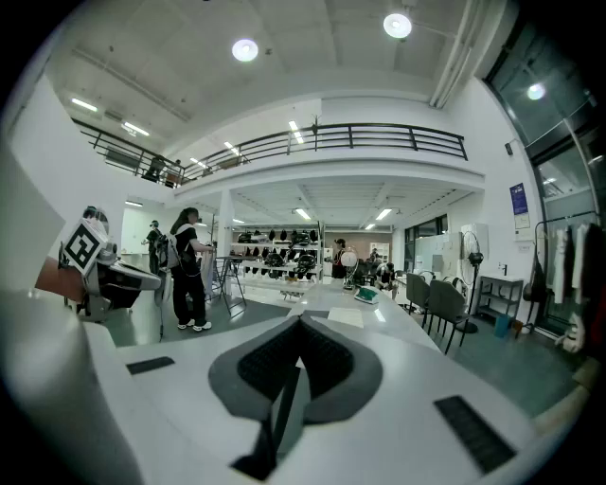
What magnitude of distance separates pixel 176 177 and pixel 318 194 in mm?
4565

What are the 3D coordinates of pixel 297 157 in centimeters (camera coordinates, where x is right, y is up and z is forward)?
(-8.2, 159.4, 232.9)

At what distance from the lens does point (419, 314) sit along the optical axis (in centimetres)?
221.3

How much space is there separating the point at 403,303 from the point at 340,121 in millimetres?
4536

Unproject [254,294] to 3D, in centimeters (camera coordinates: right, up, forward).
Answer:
(-125.9, -124.6, 354.9)

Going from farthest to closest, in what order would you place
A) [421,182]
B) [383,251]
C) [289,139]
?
[383,251] → [289,139] → [421,182]

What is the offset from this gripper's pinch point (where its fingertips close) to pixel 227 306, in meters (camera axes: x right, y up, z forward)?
(-1.163, -0.887, 1.903)

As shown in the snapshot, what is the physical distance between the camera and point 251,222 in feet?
17.900

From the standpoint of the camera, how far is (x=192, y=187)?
309.7cm

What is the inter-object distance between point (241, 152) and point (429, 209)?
5.453 meters

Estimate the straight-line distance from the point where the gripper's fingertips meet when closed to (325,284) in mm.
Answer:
1414

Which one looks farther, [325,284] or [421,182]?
[421,182]

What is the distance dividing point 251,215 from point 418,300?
539.1 centimetres

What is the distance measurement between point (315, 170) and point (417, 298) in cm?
247.6

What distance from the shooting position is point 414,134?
1977 mm

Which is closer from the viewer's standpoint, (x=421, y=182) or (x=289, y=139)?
(x=421, y=182)

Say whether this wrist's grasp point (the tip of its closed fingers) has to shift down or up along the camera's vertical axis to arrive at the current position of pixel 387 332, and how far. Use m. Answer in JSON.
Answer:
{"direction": "down", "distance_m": 0.321}

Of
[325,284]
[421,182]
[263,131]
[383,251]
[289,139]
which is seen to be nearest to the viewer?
[325,284]

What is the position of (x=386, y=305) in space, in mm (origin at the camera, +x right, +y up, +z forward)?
(558, -390, 831)

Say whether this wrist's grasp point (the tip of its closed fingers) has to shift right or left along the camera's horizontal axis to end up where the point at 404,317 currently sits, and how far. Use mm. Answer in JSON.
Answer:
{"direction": "right", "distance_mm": 559}

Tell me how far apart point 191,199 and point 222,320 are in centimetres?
328.5

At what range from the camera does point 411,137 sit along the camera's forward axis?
6.573 feet

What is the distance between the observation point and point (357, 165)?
2.139 metres

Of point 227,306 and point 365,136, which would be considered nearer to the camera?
point 227,306

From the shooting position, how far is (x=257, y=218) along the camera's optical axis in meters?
5.391

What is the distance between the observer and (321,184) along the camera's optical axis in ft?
10.134

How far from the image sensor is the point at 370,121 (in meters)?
2.277
